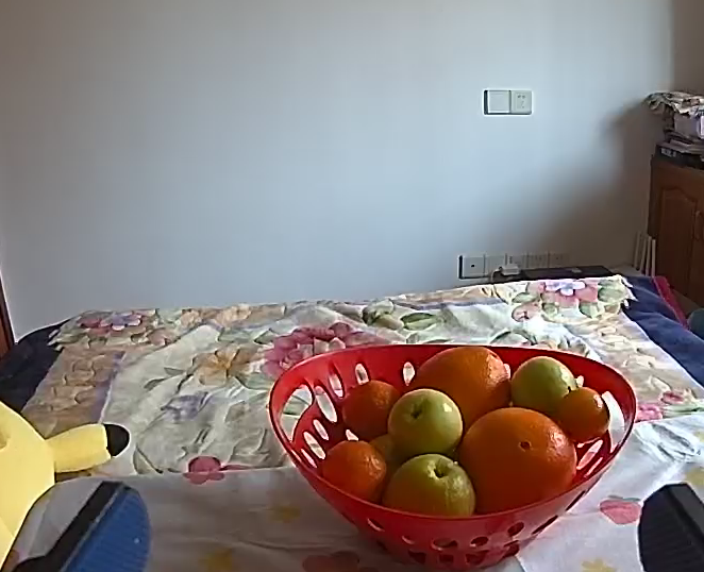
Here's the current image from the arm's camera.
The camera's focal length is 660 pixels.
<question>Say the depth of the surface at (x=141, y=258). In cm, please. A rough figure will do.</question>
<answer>approx. 223 centimetres</answer>
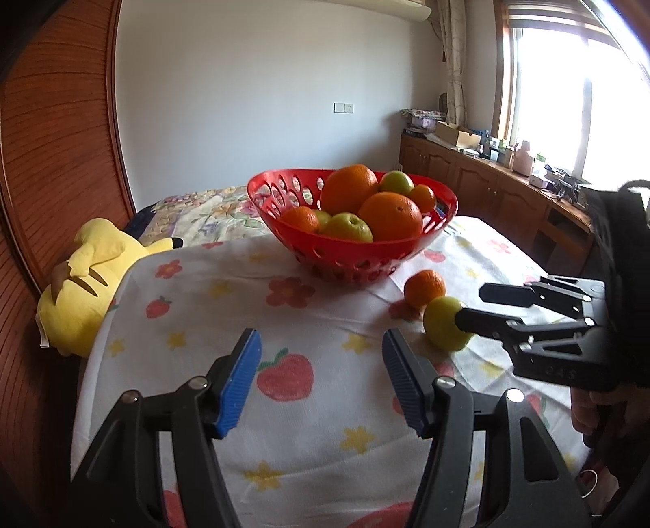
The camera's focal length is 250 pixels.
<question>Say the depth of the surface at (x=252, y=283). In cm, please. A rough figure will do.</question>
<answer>approx. 28 centimetres</answer>
